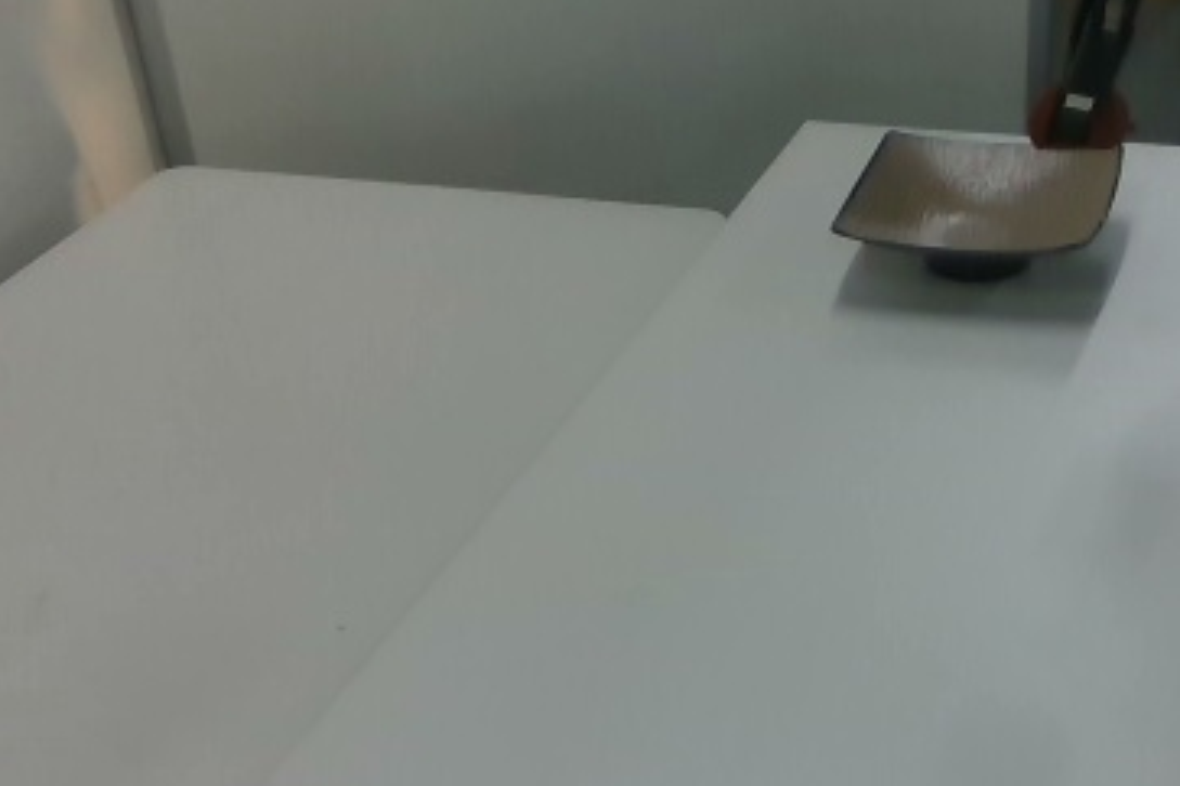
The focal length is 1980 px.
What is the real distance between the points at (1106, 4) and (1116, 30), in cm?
2.4
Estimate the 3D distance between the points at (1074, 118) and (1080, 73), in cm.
4.5
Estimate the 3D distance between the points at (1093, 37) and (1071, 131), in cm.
8.8
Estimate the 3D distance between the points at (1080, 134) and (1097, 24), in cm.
9.6
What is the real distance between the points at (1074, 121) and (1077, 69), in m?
0.051
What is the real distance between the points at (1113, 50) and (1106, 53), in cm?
1.0
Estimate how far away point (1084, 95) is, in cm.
124.1
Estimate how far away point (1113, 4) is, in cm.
117.8
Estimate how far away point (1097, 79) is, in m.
1.217
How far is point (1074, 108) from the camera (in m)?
1.247
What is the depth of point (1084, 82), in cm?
121.9
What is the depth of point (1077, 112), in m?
1.248
